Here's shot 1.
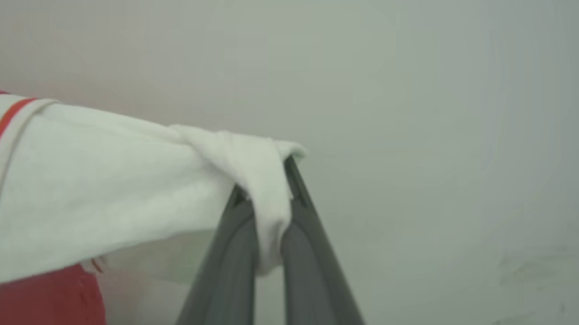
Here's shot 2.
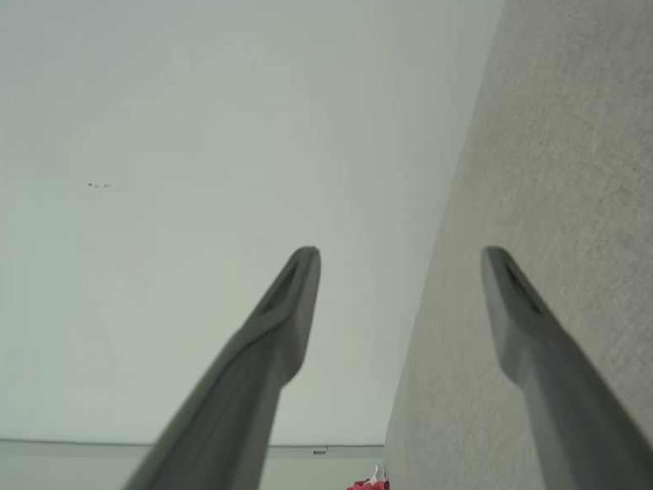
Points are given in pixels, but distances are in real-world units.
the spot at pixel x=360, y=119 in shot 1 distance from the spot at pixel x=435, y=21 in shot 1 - 94 millimetres
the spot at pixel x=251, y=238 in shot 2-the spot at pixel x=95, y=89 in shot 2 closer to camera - The spot at pixel x=95, y=89 in shot 2
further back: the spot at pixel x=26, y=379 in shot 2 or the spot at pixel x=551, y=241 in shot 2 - The spot at pixel x=26, y=379 in shot 2
